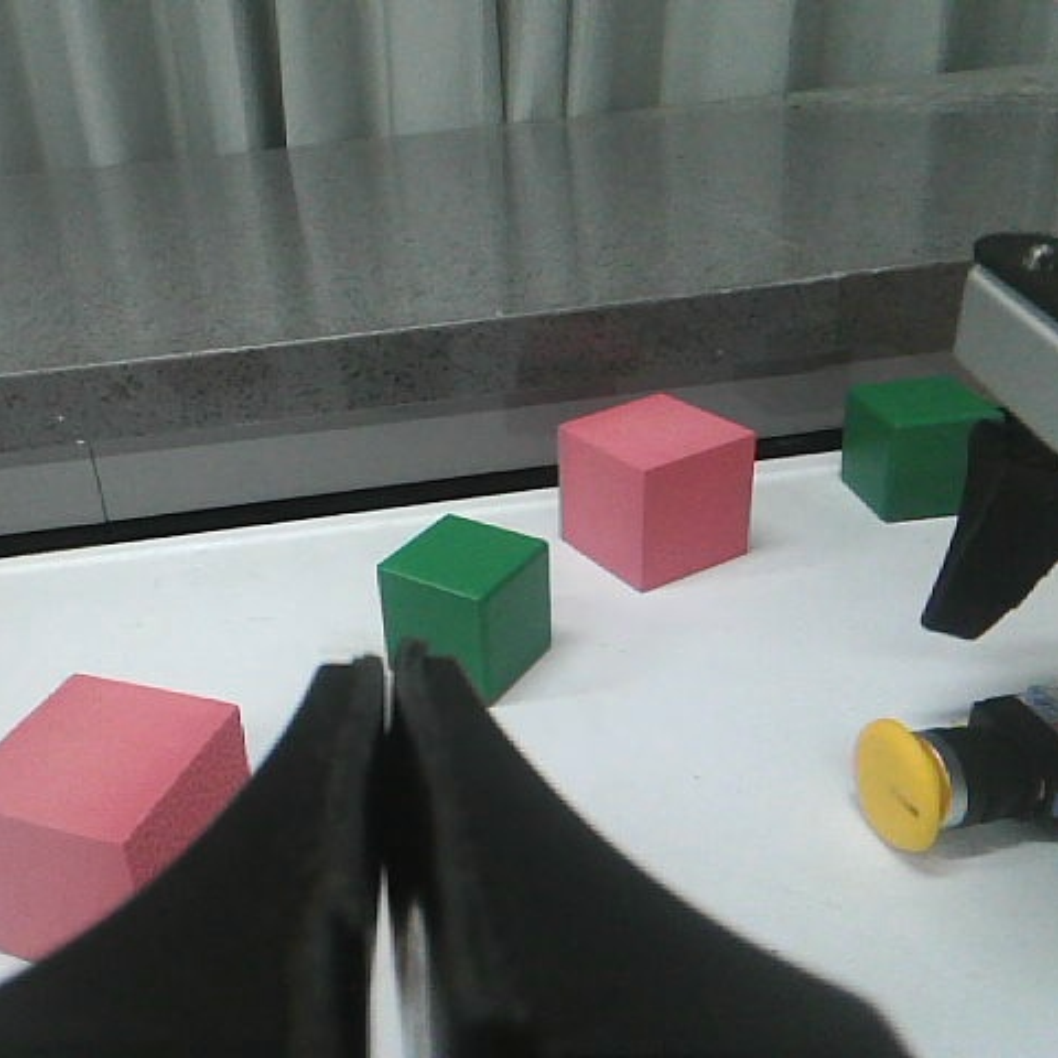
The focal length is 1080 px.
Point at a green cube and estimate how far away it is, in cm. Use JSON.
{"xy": [463, 589], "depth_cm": 39.3}
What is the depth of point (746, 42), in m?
1.12
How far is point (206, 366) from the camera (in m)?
0.52
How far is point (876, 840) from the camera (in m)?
0.34
